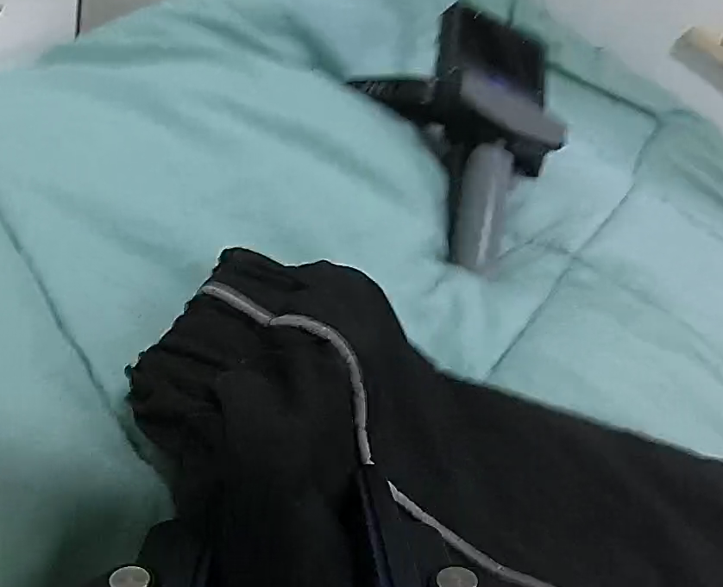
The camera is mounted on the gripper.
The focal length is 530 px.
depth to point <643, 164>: 23.5 in.
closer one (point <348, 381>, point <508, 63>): Point <348, 381>.
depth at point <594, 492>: 6.4 in.
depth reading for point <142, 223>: 6.6 in.
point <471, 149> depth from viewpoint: 13.2 in.
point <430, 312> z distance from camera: 8.9 in.
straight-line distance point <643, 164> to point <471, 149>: 15.6 in.
